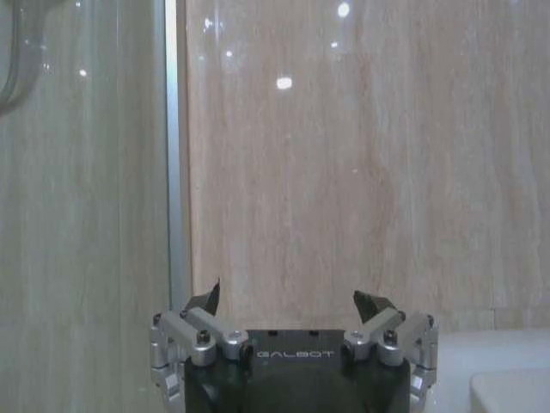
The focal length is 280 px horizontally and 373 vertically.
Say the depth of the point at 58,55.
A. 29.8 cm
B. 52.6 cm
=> B.
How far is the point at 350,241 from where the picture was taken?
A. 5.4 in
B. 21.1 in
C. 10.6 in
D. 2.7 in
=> B.
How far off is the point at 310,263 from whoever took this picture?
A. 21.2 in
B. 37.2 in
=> A.
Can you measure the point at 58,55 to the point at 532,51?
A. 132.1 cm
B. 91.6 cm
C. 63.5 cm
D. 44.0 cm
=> B.
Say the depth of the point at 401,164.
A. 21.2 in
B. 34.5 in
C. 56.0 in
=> A.
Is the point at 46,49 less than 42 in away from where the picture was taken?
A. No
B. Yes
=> B.
